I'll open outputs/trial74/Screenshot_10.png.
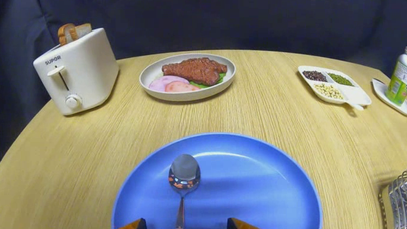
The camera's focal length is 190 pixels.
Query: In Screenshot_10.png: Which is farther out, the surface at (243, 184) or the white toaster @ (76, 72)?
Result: The white toaster @ (76, 72)
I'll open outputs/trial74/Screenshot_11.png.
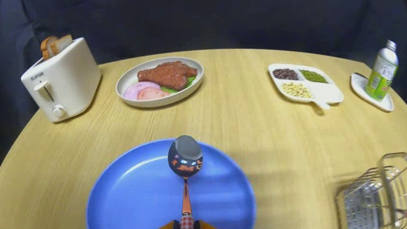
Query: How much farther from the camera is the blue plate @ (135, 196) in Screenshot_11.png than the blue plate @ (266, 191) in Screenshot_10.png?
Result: 1.3in
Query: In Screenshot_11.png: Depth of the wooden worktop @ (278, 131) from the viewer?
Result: 11.9in
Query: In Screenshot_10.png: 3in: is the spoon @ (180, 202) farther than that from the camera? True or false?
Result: True
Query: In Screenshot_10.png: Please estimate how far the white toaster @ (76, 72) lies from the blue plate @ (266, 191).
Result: 14.8in
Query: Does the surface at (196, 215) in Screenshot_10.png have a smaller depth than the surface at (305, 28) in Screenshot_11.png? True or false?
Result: True
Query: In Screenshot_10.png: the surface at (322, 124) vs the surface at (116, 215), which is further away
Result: The surface at (322, 124)
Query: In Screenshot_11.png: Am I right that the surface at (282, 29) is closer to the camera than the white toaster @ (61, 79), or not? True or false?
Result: False
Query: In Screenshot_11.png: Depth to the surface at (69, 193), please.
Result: 8.9in
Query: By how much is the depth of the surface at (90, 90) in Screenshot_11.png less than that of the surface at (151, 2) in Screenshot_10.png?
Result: 5.8in
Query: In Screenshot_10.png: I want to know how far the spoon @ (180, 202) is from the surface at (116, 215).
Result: 2.7in
